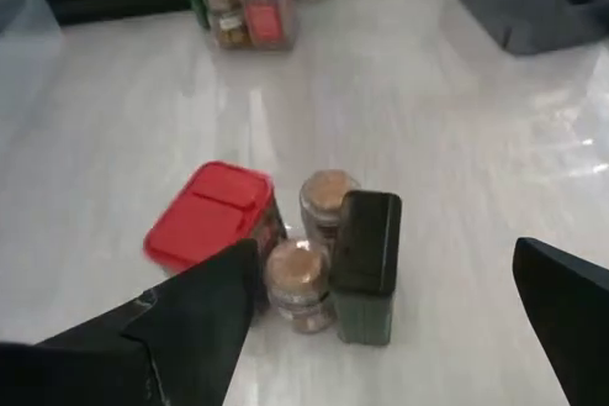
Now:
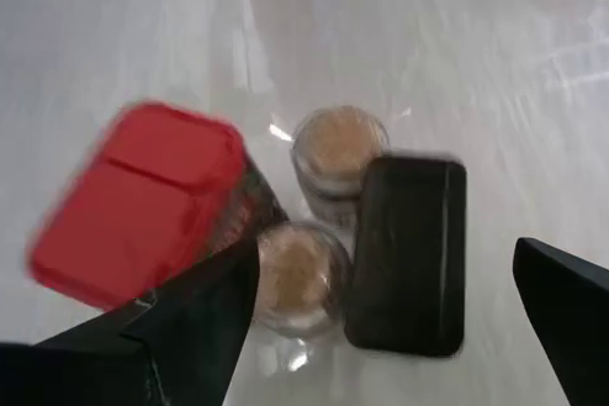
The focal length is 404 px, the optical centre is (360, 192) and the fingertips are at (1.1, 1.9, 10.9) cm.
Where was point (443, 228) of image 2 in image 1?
[386, 231]
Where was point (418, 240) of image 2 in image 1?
[371, 238]
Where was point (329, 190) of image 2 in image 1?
[320, 221]
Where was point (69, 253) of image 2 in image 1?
[170, 242]
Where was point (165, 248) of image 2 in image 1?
[227, 240]
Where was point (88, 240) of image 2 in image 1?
[180, 235]
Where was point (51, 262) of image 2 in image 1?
[159, 246]
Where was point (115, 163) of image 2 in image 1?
[195, 194]
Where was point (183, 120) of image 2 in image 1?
[236, 171]
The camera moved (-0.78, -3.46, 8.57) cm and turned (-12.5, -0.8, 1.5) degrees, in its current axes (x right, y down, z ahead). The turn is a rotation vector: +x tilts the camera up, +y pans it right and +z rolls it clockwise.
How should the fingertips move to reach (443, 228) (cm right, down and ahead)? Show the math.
In image 1: (386, 231)
Lens distortion: small
Without the rotation = (386, 231) rotated by (12.5, 0.8, -1.5) degrees = (392, 142)
Shift in y = 142 - 228 = -86 px
Pixels from centre = 142 - 192 = -50 px
Depth = (focal length * move down - pixels from centre * move ahead) / shift = (404 * (-3.46) - (-50) * 8.57) / (-86) = (-1397.84 - (-428.5)) / (-86) = -969.34 / (-86) = 11.3 cm
Right of the camera = (x - centre x) * depth / focal length = (443 - 360) * 11.3 / 404 = 2.3 cm
Down from the camera = (y - centre y) * depth / focal length = (228 - 192) * 11.3 / 404 = 1.0 cm
Offset = (right, down, depth) - fingertips = (2.3, 1.0, 11.3) - (1.1, 1.9, 10.9) = (1.2, -0.9, 0.4) cm
Between the fingers? maybe
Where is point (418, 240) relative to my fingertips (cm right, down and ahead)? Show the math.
In image 1: (371, 238)
Lens distortion: small
Without the rotation = (371, 238) rotated by (12.5, 0.8, -1.5) degrees = (377, 149)
Shift in y = 149 - 240 = -91 px
Pixels from centre = 149 - 192 = -43 px
Depth = (focal length * move down - pixels from centre * move ahead) / shift = (404 * (-3.46) - (-43) * 8.57) / (-91) = (-1397.84 - (-368.51)) / (-91) = -1029.33 / (-91) = 11.3 cm
Right of the camera = (x - centre x) * depth / focal length = (418 - 360) * 11.3 / 404 = 1.6 cm
Down from the camera = (y - centre y) * depth / focal length = (240 - 192) * 11.3 / 404 = 1.3 cm
Offset = (right, down, depth) - fingertips = (1.6, 1.3, 11.3) - (1.1, 1.9, 10.9) = (0.5, -0.6, 0.4) cm
Between the fingers? maybe
